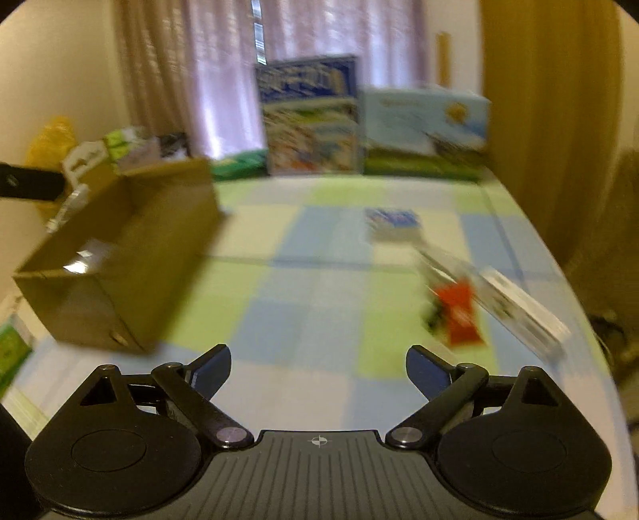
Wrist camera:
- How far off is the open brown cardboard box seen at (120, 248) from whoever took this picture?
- about 267 mm
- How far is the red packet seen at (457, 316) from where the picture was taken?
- about 285 mm
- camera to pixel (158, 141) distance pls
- about 1379 mm
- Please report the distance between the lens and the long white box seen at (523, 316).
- about 268 mm
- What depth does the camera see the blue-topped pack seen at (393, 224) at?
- about 430 mm
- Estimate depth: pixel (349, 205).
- about 553 mm
